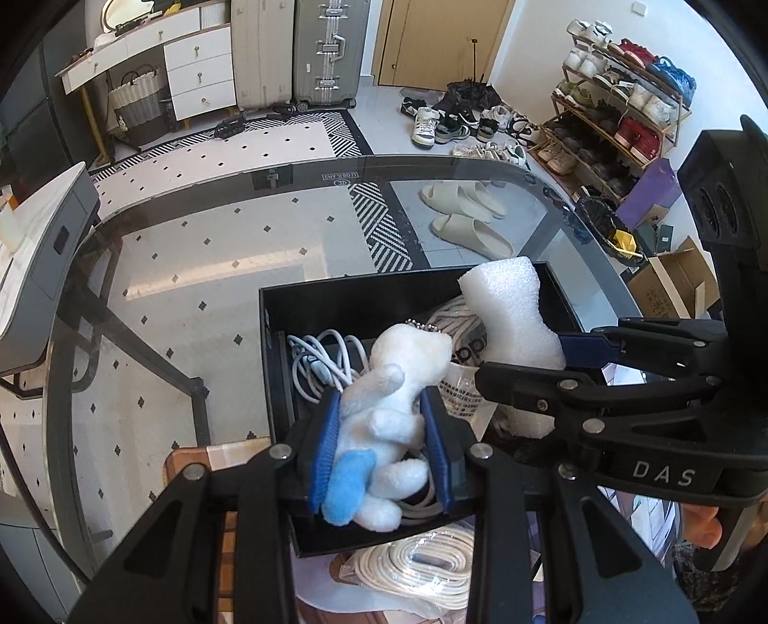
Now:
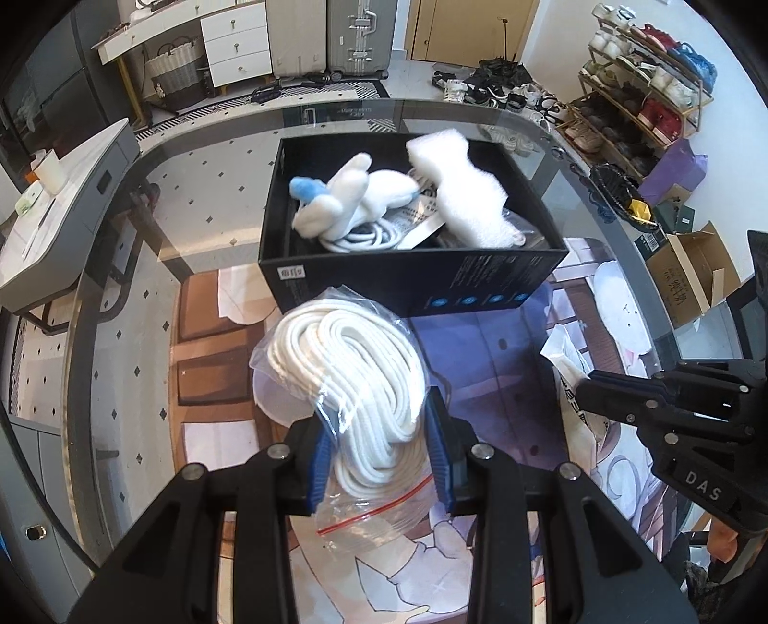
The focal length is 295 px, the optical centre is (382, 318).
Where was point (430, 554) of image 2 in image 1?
out of view
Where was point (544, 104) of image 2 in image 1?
[515, 127]
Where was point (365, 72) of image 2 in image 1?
[332, 101]
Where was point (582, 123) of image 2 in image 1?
[554, 144]
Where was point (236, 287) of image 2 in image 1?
hidden
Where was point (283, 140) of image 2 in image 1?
[262, 290]
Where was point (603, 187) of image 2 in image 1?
[590, 224]
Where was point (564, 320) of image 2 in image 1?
hidden
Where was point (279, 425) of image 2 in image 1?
[326, 611]
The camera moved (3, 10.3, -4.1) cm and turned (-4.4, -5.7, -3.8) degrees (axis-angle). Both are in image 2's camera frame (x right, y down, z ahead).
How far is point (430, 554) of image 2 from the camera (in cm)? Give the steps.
In image 1: out of view, so can't triangulate
Depth ≈ 14.2 cm
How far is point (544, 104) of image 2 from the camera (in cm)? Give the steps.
In image 1: (515, 127)
Lens distortion: too large to triangulate
Depth ≈ 125.0 cm
